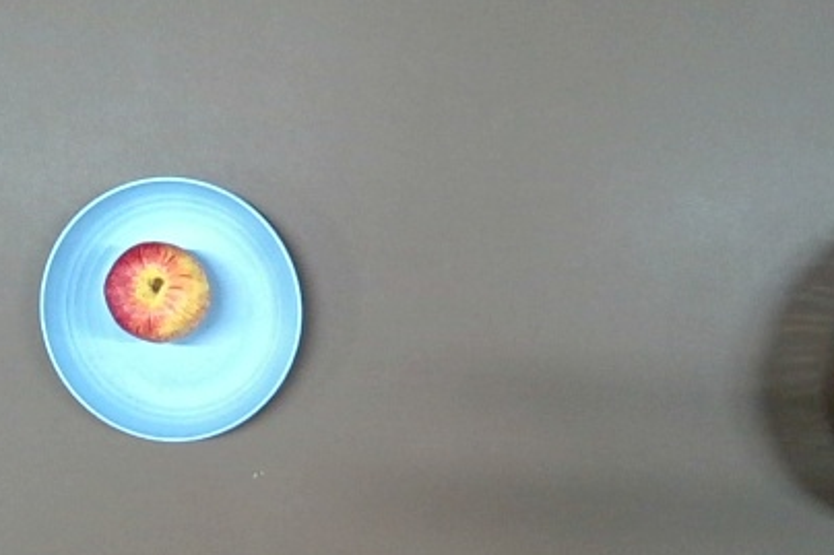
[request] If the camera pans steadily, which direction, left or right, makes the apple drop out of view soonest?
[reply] right
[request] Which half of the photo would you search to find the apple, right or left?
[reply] left
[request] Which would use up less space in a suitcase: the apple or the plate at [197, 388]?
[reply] the apple
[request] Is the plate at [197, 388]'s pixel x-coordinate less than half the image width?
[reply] yes
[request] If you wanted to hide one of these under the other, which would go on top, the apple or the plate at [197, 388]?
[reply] the plate
